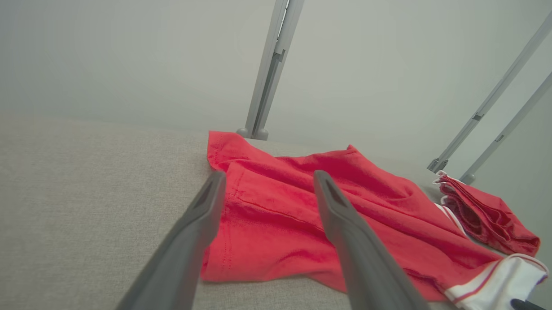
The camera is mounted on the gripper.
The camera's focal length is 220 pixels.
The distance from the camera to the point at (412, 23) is 67.6 cm.
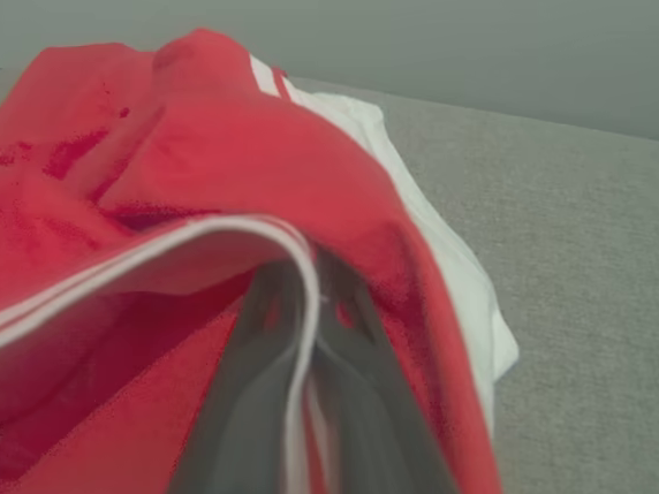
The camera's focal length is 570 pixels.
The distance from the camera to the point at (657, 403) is 21.4 cm.
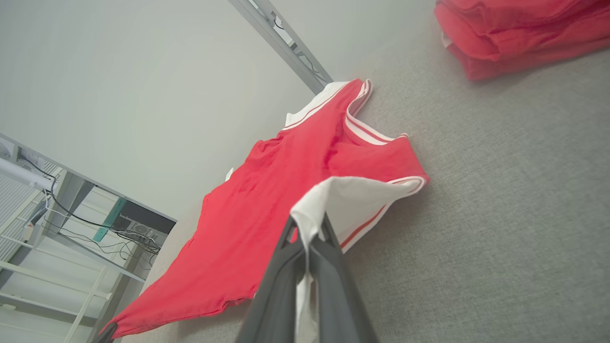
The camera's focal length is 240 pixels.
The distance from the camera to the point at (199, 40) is 66.2 cm.
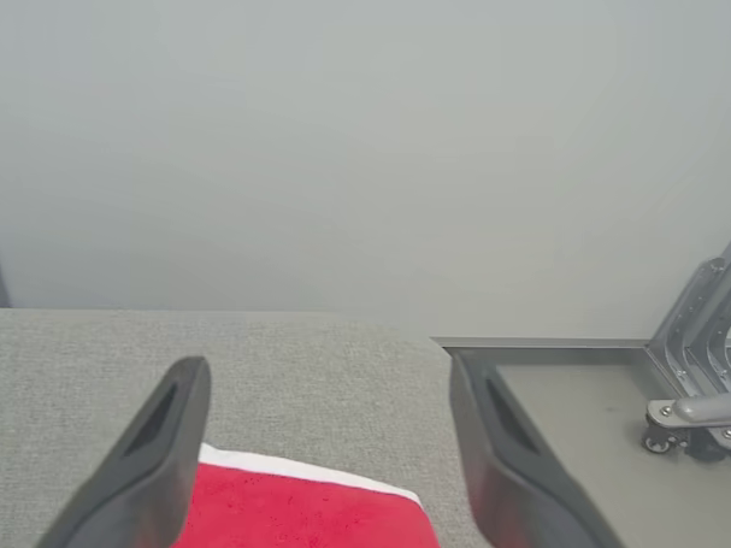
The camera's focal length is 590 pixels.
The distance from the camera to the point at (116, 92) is 55.3 cm.
